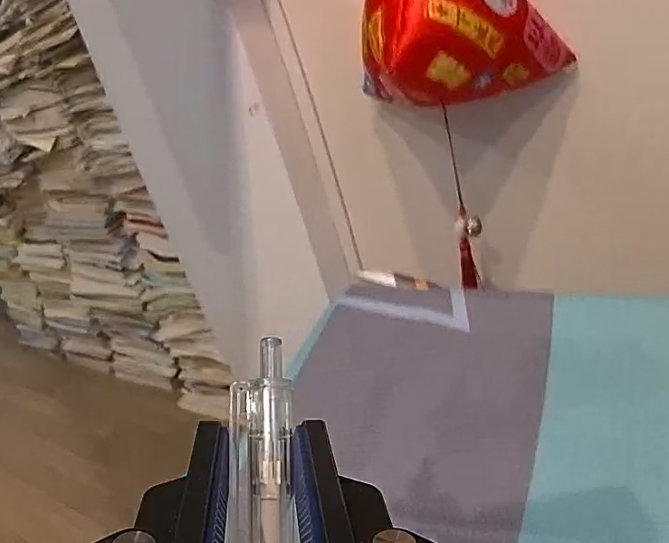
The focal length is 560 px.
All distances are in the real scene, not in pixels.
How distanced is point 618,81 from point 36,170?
1.016 metres

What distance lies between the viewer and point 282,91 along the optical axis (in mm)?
592

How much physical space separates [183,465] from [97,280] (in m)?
0.423

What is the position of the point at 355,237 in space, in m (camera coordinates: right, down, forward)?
(0.027, -0.043, 0.705)

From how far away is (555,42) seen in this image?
43.5 centimetres

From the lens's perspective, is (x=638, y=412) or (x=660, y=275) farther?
(x=660, y=275)

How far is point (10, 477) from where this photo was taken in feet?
3.448

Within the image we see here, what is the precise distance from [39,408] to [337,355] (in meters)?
1.175

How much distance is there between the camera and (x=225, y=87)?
0.569m

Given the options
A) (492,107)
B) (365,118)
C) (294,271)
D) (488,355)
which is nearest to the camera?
(488,355)

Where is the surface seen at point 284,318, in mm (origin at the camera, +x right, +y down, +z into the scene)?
(-68, 64, 757)

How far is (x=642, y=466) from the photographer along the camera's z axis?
0.248 meters

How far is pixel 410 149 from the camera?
59.7 centimetres

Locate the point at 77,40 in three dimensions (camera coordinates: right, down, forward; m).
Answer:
(-0.360, -0.341, 0.695)

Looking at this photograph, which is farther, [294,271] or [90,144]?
[90,144]

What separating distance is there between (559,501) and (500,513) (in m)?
0.031

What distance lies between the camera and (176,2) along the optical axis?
524mm

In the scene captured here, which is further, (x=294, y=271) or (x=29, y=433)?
(x=29, y=433)

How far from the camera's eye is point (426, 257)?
673mm

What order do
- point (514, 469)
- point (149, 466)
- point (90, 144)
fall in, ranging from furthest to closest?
1. point (149, 466)
2. point (90, 144)
3. point (514, 469)

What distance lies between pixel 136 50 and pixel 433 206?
15.26 inches

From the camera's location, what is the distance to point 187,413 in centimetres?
112.9

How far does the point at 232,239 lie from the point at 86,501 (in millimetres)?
667
